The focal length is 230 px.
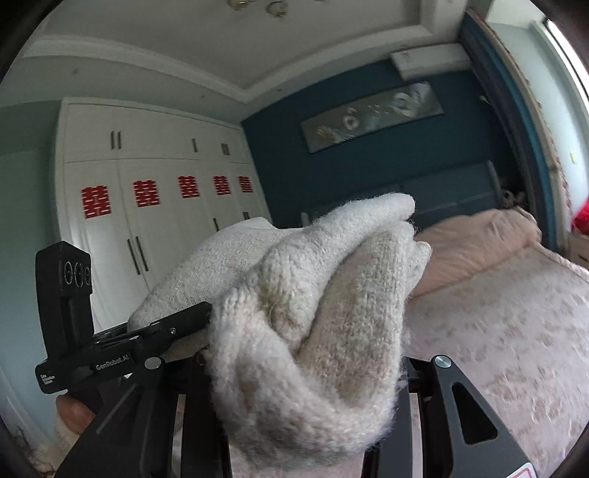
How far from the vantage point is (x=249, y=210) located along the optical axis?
7.031ft

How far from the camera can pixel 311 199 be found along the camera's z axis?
7.147 ft

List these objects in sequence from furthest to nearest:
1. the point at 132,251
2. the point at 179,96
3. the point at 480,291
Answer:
the point at 179,96, the point at 132,251, the point at 480,291

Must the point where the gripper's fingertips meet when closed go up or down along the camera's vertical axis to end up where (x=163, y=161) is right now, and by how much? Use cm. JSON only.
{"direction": "up", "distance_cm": 65.6}

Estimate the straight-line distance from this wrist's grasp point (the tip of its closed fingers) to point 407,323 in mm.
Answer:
989

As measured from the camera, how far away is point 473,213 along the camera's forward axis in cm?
152.8

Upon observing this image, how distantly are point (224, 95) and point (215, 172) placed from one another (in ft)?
2.420

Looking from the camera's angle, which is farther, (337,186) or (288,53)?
(337,186)

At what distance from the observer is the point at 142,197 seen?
118.3cm

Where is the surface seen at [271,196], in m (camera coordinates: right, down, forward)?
(-0.268, -0.526, 2.355)

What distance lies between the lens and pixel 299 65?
5.129 ft

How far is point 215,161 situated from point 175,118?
1.849 ft

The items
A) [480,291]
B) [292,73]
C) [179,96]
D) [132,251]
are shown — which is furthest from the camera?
[292,73]

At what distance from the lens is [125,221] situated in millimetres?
1052

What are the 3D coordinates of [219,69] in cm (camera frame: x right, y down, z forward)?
(-61.0, -139.0, 130.0)

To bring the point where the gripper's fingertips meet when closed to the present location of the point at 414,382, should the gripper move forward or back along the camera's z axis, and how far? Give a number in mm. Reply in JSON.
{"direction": "back", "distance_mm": 65}

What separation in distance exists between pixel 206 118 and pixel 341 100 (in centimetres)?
132.0

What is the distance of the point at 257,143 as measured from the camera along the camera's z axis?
229.8 centimetres

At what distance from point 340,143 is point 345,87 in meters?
0.627

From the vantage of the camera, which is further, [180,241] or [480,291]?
[180,241]

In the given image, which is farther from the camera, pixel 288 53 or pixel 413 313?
pixel 288 53

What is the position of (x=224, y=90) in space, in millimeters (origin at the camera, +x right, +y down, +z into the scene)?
(-635, -1367, 1570)

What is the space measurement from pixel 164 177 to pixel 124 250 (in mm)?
610

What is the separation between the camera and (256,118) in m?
2.231

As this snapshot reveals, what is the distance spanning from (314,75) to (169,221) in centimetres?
186.2

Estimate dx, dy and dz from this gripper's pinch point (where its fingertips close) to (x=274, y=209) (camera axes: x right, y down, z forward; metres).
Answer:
(-0.241, -0.429, 2.238)

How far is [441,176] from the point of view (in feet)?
5.369
